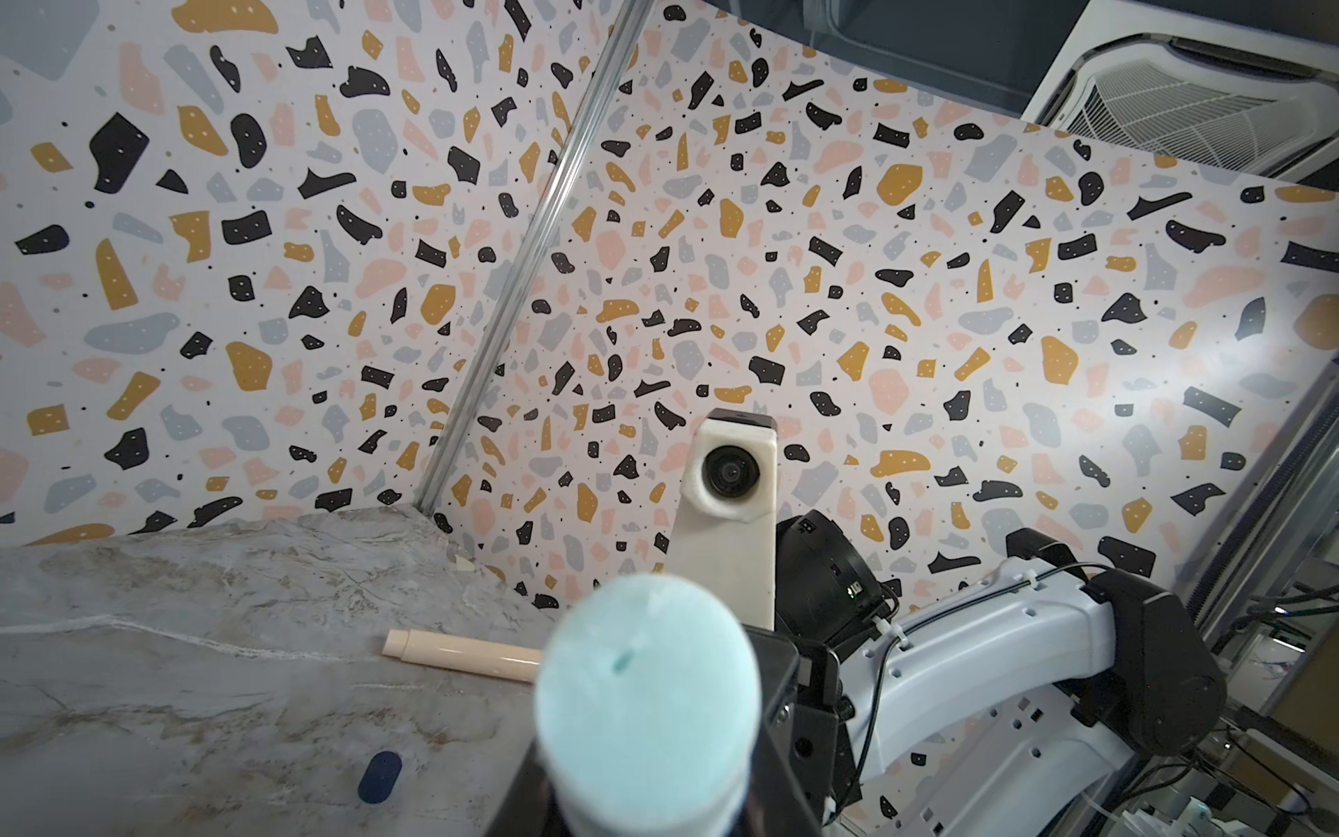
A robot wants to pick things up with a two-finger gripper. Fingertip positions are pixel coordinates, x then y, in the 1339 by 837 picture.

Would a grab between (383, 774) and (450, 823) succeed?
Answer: No

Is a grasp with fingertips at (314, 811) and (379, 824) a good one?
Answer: No

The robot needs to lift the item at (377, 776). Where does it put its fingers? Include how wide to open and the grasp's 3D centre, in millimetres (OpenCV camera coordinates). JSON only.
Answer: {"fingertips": [[349, 776], [407, 792]], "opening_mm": 47, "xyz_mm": [-233, 265, 387]}

